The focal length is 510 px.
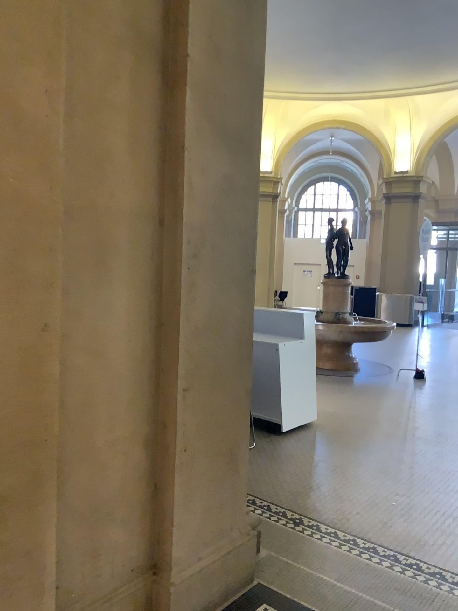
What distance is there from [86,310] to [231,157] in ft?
3.20

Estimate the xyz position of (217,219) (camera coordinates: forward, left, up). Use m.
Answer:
(2.30, 0.05, 0.36)

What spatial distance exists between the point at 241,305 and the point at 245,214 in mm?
435

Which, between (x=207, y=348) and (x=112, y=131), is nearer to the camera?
(x=112, y=131)

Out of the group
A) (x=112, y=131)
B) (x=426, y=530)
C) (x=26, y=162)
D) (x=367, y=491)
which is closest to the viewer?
(x=26, y=162)

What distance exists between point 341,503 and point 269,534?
0.69m

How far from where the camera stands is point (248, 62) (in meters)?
2.37

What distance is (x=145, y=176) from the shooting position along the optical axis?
81.2 inches

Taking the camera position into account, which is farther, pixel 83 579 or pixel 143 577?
pixel 143 577

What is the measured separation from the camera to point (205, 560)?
2322mm

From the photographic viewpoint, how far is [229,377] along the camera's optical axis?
244cm

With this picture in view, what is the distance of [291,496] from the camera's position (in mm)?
3545

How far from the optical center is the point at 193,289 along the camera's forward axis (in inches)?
86.7

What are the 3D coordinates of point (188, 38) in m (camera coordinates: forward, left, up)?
(2.08, 0.16, 1.07)

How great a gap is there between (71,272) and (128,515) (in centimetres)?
104

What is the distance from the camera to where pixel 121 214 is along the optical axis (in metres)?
1.99

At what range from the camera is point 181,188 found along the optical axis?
213 centimetres

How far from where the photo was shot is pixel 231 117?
7.54 ft

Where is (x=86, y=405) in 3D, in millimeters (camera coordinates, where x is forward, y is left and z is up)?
(1913, 535, -402)

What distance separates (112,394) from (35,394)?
1.34 feet

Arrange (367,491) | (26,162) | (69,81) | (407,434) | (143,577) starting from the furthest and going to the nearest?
(407,434), (367,491), (143,577), (69,81), (26,162)

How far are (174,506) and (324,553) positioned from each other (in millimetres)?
1115

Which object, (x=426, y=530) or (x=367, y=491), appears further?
(x=367, y=491)
